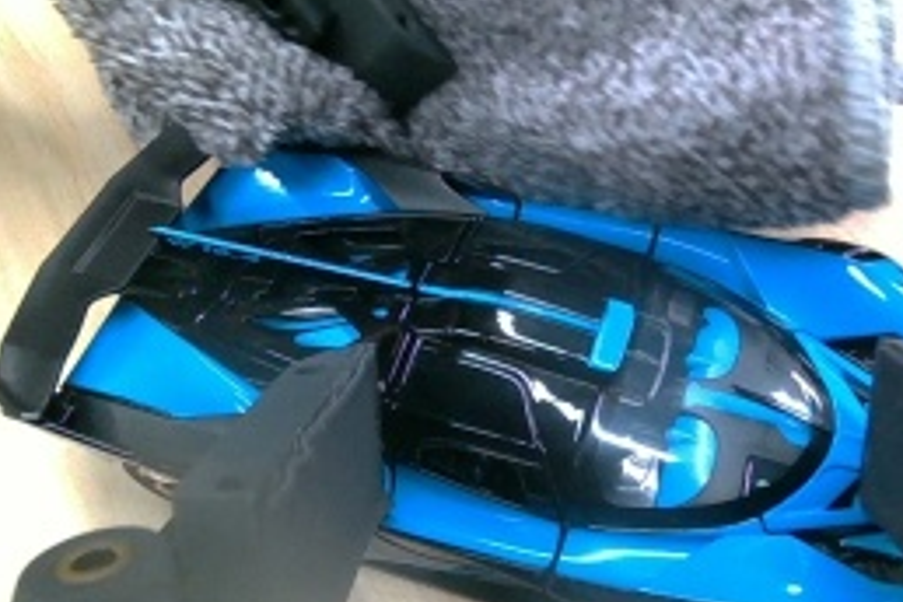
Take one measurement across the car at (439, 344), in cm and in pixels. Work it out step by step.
Actual size ≈ 12.5 cm
Opposite edges: (79, 221), (854, 486)
Size in pixels = √((854 − 79)² + (486 − 221)²) = 819 px
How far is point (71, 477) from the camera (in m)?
0.13
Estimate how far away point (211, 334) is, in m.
0.12
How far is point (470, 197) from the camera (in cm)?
12.8
